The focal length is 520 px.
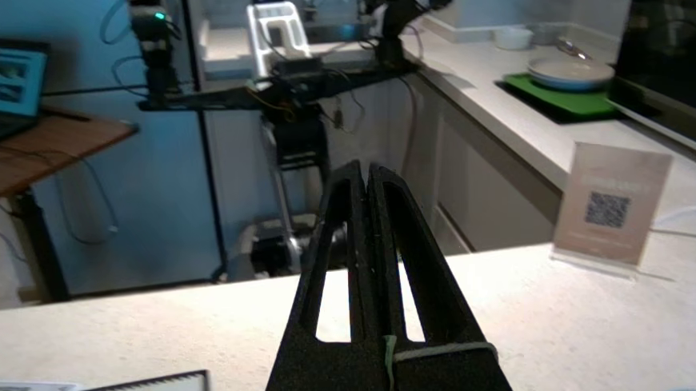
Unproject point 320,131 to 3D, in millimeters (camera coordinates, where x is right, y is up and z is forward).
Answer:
(-79, 179, 1463)

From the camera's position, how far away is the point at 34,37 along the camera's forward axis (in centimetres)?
140.7

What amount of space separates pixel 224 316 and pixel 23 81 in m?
1.033

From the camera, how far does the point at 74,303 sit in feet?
1.996

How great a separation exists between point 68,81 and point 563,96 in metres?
1.330

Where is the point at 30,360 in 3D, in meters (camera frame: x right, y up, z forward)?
(-0.336, -0.174, 0.527)

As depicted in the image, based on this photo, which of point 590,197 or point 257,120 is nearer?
point 590,197

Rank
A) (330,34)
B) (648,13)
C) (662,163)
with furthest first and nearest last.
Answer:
(330,34) → (648,13) → (662,163)

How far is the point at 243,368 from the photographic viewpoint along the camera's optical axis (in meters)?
0.526

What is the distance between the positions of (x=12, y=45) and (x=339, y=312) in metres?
1.184

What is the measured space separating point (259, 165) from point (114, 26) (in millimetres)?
647

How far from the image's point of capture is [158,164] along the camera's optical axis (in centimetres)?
171.0

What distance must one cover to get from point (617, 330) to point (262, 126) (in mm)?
1088

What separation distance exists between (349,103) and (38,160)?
102.5 cm

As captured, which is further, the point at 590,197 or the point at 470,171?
the point at 470,171

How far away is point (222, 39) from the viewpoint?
1847mm

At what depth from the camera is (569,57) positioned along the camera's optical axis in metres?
1.331

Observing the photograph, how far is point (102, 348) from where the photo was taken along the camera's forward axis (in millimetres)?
547

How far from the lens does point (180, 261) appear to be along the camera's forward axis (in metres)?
1.922

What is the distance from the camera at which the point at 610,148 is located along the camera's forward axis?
615mm

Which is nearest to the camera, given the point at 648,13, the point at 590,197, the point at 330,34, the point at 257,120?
the point at 590,197

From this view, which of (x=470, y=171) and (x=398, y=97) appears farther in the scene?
(x=398, y=97)

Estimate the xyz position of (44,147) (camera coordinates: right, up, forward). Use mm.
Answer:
(-696, 111, 1160)
